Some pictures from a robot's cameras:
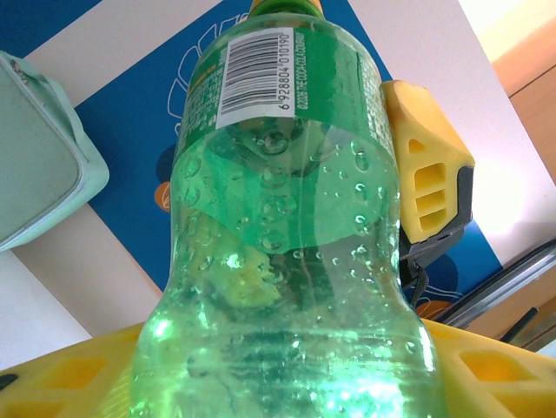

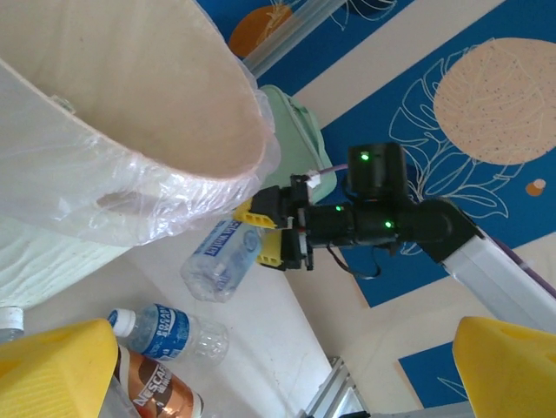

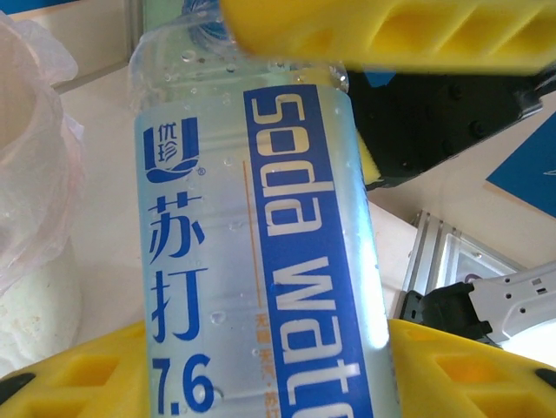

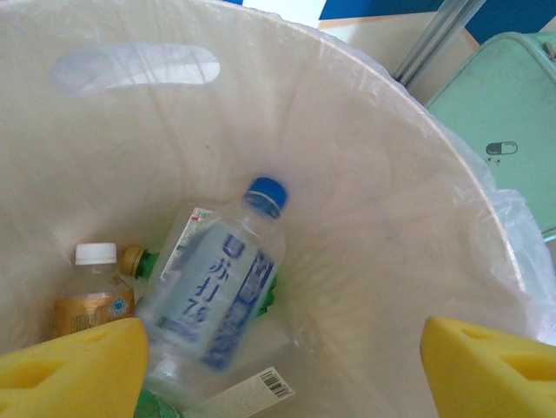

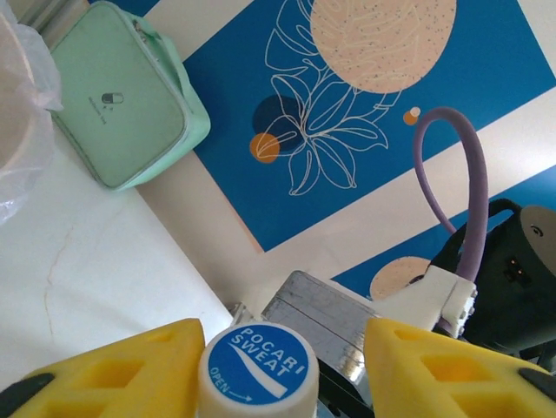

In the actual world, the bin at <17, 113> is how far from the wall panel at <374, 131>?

As the crow flies, the bin at <17, 113> to the wall panel at <374, 131> is 55.9 centimetres.

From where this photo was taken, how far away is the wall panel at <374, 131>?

The camera sees the wall panel at <374, 131> at a depth of 64.0 centimetres.

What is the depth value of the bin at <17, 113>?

The bin at <17, 113> appears at a camera distance of 20.0 centimetres.

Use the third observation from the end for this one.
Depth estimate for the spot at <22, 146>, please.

Relative to the camera, the spot at <22, 146> sits at a depth of 17.0 centimetres.

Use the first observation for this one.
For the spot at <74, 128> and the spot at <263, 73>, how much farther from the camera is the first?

With the spot at <263, 73> set to zero depth, the spot at <74, 128> sits at 42.8 centimetres.

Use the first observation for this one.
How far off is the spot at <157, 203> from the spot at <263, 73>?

The spot at <157, 203> lies at a distance from the spot at <263, 73> of about 61.9 centimetres.

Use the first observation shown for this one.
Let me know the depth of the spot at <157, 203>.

The distance from the camera to the spot at <157, 203> is 65.5 centimetres.

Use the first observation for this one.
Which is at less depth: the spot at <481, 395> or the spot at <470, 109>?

Measured from the camera, the closer of the spot at <481, 395> and the spot at <470, 109> is the spot at <481, 395>.

